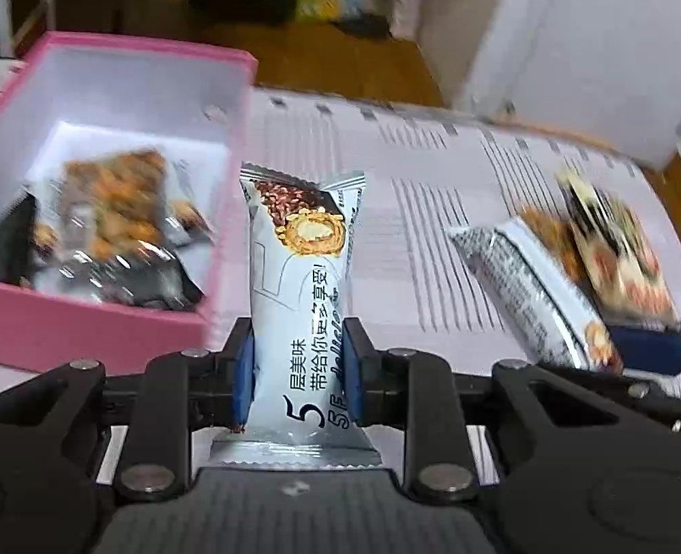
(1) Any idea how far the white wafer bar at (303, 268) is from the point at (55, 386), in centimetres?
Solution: 8.2 cm
